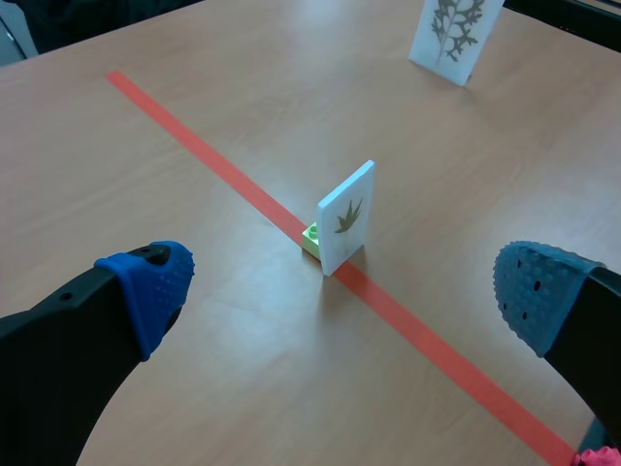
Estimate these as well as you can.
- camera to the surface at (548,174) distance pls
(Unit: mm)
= 393
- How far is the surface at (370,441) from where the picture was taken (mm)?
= 248
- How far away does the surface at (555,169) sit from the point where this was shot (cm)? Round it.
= 40
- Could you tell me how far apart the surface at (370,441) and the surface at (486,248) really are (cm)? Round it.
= 19
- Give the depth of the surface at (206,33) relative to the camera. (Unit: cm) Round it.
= 50
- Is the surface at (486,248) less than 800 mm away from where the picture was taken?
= yep
